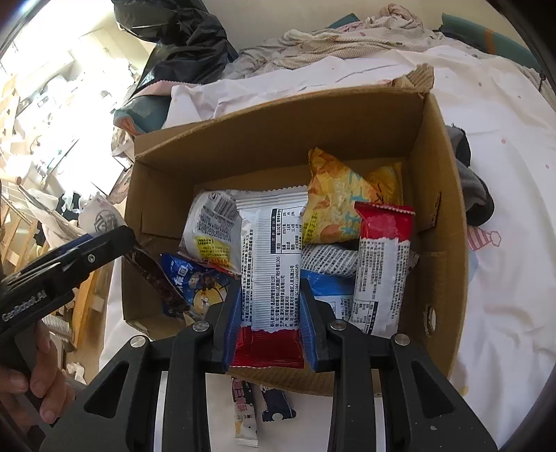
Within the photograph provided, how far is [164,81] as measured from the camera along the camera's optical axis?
42.6 cm

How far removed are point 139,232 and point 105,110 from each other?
3019 mm

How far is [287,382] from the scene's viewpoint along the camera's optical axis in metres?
0.109

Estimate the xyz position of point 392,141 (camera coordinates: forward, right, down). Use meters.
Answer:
(0.153, 0.107, -0.078)

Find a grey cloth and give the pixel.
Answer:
[473,188]

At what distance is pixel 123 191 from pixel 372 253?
8.066 feet

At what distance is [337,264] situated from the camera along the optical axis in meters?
0.144

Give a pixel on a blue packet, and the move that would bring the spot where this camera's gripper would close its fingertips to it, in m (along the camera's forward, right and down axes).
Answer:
(195, 282), offset (0.084, -0.080, 0.018)

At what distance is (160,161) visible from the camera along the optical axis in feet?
0.677

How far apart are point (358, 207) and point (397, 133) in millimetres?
78

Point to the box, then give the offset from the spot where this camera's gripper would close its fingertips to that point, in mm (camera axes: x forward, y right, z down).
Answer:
(278, 132), offset (33, 6, -117)

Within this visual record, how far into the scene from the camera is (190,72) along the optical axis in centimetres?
52.3

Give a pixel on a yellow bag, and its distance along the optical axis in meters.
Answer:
(341, 202), 0.155 meters

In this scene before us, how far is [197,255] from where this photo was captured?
19.8 centimetres

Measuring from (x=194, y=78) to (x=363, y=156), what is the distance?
2.149ft

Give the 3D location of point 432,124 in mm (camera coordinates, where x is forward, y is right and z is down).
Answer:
(92, 102, -66)

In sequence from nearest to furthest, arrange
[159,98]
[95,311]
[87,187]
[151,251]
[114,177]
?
1. [151,251]
2. [159,98]
3. [95,311]
4. [87,187]
5. [114,177]

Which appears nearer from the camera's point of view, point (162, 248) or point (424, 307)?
point (424, 307)

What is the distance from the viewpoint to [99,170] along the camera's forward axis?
191.7cm

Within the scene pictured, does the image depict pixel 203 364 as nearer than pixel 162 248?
Yes

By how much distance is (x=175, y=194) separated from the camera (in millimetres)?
254
